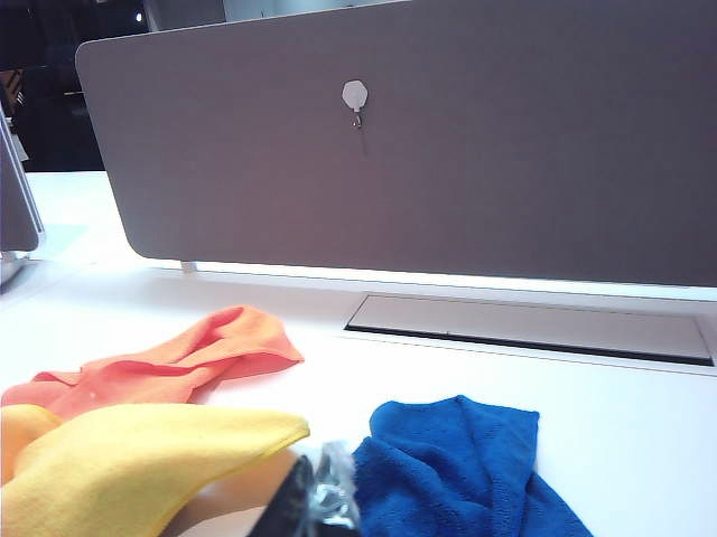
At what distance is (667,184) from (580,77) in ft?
0.481

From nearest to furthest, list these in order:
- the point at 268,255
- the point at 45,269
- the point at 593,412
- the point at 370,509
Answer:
1. the point at 370,509
2. the point at 593,412
3. the point at 268,255
4. the point at 45,269

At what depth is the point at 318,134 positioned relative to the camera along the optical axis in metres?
0.642

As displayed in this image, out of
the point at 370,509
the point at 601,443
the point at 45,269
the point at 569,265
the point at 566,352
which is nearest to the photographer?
the point at 370,509

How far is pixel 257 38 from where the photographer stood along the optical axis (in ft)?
2.015

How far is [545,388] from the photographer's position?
0.469 meters

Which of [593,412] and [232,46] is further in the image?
[232,46]

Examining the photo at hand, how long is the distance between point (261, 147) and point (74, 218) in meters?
0.749

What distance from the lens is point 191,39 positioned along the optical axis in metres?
0.641

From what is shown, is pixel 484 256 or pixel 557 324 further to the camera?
pixel 484 256

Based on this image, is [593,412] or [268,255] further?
[268,255]

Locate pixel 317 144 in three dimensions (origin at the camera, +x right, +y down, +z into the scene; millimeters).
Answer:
(-60, -155, 648)

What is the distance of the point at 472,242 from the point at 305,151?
243mm

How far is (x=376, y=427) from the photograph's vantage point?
0.388 metres

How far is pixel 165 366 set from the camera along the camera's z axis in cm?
51.3

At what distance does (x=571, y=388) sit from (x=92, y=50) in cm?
72.3

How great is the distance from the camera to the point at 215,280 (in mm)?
773

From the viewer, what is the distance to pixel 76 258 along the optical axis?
925mm

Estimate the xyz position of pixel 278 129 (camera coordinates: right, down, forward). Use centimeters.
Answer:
(-11.1, -17.7, 65.5)

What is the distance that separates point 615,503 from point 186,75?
655 millimetres

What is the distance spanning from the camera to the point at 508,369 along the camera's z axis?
500mm

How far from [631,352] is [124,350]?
554 mm

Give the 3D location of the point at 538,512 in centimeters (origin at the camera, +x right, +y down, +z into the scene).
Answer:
(11.3, 16.1, 33.4)
